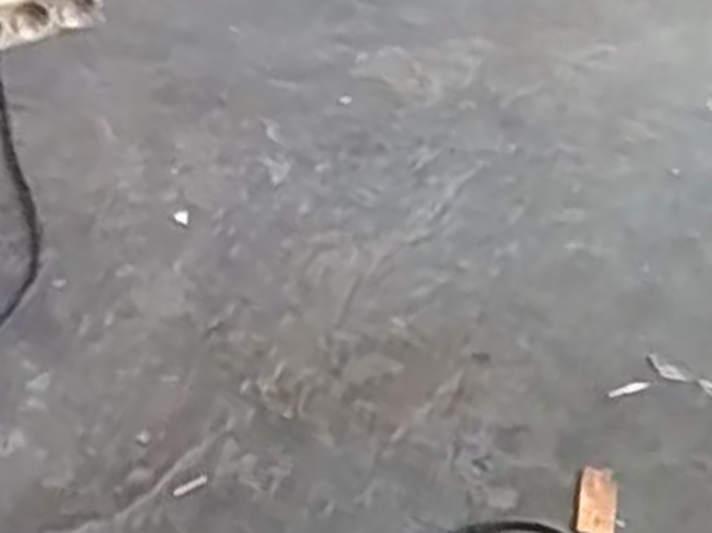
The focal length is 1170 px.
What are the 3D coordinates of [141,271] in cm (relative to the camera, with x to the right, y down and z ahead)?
(-15.6, 0.3, 87.1)

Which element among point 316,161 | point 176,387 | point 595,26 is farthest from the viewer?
point 595,26

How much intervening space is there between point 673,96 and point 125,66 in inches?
19.65

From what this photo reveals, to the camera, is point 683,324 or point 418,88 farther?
point 418,88

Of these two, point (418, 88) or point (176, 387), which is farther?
point (418, 88)

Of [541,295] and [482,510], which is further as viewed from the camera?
[541,295]

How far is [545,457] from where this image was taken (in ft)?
2.344

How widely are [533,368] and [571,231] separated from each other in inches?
6.14

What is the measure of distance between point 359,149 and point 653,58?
29.9 centimetres

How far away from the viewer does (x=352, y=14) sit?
1183mm

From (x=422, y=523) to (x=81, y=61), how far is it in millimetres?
613

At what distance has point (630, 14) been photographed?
113.3 cm

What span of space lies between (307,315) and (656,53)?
1.513 feet

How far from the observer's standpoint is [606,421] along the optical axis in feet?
2.414

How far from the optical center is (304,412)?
75.3 cm

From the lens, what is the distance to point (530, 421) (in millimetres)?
742

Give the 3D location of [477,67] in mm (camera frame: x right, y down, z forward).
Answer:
(113, -185, 1084)

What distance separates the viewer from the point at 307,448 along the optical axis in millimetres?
731

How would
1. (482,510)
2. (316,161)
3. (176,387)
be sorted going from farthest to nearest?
(316,161) → (176,387) → (482,510)

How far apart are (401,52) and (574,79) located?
166mm

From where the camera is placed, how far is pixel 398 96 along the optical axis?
3.448ft

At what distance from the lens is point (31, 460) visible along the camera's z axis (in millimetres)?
729

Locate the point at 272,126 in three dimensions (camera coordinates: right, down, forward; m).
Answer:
(-0.071, -0.120, 1.010)
